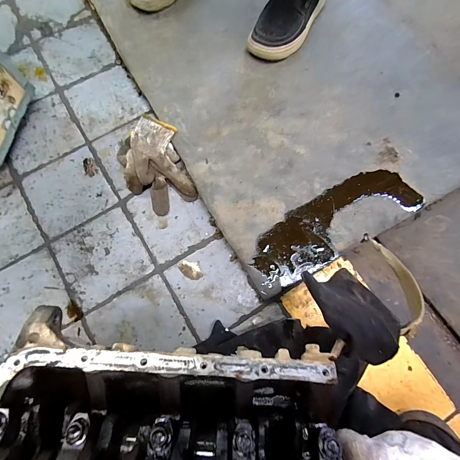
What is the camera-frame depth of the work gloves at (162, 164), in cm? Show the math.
Edge pixels: (138, 121), (168, 212)
Actual size parallel to the image plane ≈ 18.7 cm
Apparent size = sqrt((168 - 138)^2 + (212 - 121)^2) = 96 px
Focal length ≈ 280 px
Depth = focal length * actual size / apparent size = 280 * 18.7 / 96 = 54.5 cm
